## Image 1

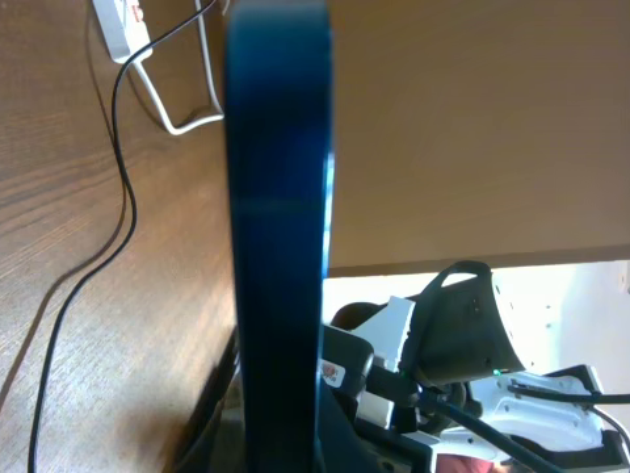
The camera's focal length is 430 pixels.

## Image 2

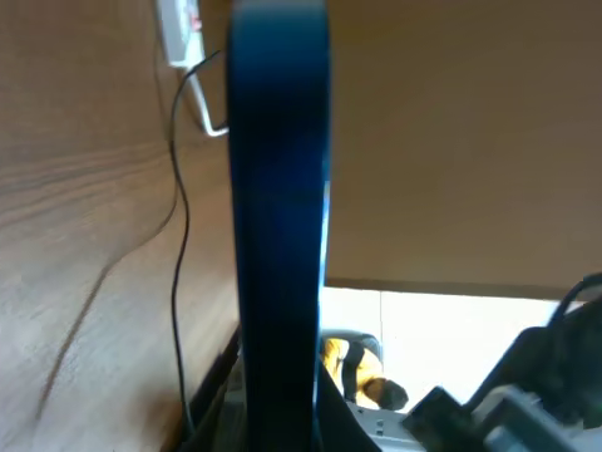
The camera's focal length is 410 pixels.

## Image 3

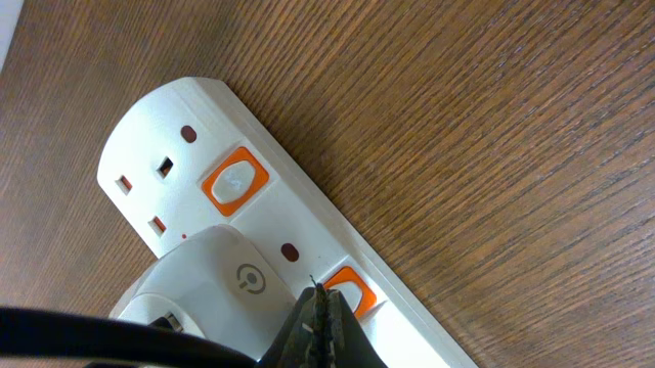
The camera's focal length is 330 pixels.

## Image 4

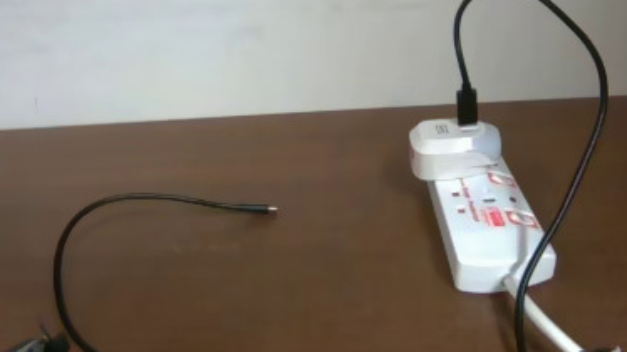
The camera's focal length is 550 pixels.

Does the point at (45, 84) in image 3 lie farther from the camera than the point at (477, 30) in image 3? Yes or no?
yes
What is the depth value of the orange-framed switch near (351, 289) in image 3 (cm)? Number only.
10.9
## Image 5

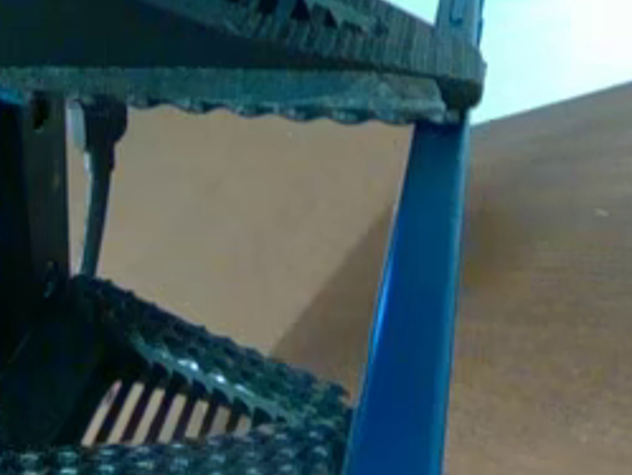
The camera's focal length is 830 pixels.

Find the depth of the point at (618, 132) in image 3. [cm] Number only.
9.3
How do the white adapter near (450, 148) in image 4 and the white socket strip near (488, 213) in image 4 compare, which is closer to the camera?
white socket strip
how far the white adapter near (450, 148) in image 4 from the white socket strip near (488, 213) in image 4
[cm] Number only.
7.6
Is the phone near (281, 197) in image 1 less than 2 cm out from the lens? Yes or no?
no
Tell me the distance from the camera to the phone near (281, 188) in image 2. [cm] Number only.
4.9
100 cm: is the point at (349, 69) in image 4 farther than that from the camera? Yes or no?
no
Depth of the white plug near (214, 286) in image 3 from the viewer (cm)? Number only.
8.5
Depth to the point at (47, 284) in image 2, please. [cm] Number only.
29.3
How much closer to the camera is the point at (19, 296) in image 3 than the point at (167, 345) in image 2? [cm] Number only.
22.8
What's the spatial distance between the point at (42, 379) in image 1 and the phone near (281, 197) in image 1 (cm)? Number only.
33.8
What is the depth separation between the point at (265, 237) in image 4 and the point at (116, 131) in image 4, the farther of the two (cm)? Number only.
19.9
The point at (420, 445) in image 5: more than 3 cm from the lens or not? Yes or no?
yes
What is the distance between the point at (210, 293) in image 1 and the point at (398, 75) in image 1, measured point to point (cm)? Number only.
54.6
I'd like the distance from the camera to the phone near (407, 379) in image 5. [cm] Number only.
7.9
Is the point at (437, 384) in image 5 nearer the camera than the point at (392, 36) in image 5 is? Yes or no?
yes
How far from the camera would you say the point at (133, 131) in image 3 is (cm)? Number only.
12.4
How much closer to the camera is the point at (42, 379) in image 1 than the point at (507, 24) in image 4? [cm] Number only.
26.7
